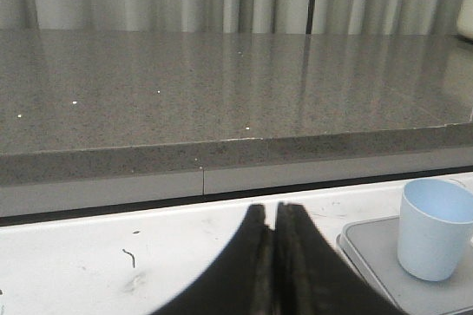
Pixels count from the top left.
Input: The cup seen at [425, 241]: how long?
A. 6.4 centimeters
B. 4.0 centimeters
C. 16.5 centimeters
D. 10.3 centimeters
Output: D.
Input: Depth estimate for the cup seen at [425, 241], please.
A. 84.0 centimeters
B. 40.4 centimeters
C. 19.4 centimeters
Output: B.
